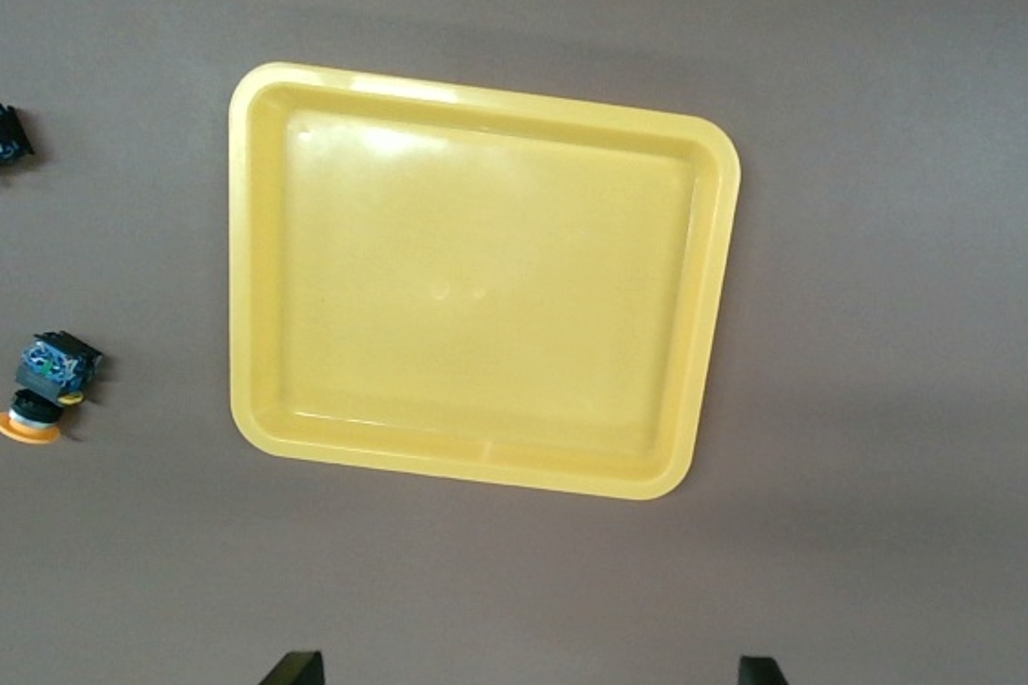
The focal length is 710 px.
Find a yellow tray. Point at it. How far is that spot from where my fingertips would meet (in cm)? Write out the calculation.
Where the fingertips would meet: pixel (539, 671), depth ~ 16.4 cm
Yellow tray: pixel (478, 271), depth ~ 50.4 cm
Forward = object depth - fingertip depth = 50.4 - 16.4 = 34.0 cm
Right of the fingertips ~ -6.6 cm
Down from the fingertips ~ -16.3 cm
Distance = sqrt(forward**2 + right**2 + down**2) = sqrt(34.0**2 + (-6.6)**2 + (-16.3)**2) = 38.3 cm
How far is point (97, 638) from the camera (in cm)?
58.6
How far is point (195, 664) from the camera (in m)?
0.59
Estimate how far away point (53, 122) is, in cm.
48.1
